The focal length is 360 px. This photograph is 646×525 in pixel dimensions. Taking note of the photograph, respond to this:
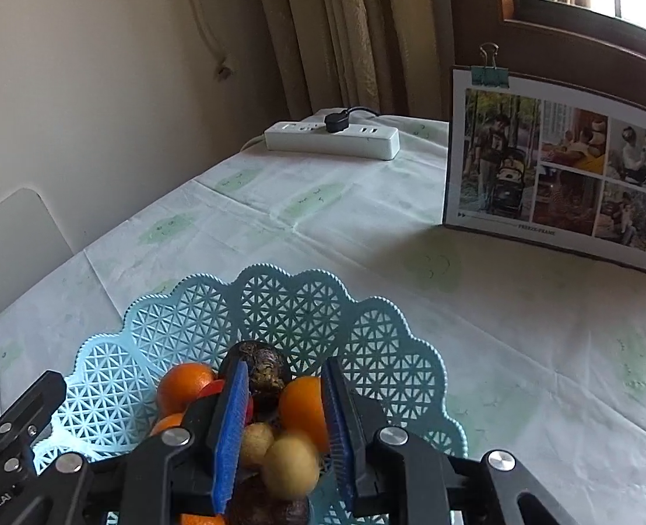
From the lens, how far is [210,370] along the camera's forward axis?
0.633 ft

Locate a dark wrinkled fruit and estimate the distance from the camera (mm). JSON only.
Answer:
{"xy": [268, 517], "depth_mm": 128}

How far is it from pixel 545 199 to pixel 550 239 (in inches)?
1.44

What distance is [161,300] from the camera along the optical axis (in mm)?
211

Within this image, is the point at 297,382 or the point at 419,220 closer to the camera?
the point at 297,382

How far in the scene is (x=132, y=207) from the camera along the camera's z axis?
68.0 centimetres

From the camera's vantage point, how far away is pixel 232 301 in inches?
8.73

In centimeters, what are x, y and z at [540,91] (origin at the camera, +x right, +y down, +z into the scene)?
(18.5, -14.2, 23.4)

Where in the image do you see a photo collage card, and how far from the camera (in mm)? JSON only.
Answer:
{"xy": [579, 178], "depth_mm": 246}

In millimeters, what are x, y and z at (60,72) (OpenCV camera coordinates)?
(-466, -362, 457)

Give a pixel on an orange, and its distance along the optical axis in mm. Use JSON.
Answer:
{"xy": [185, 385], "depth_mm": 178}

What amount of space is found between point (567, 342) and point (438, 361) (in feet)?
0.446

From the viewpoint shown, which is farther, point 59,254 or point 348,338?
point 59,254

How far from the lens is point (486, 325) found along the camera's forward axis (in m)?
0.231

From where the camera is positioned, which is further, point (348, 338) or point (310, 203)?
point (310, 203)

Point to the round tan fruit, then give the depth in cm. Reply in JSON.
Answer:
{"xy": [290, 464], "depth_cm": 13.3}

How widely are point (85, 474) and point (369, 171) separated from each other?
40.4cm

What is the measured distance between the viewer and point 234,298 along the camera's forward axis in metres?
0.222

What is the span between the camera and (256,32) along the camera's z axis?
0.707 metres

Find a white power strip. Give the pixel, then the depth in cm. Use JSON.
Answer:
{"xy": [334, 137], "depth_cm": 44.6}

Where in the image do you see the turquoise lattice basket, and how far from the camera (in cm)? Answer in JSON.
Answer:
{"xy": [381, 336], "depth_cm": 18.5}

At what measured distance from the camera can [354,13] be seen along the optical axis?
1.828ft

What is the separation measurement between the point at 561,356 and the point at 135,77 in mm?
780
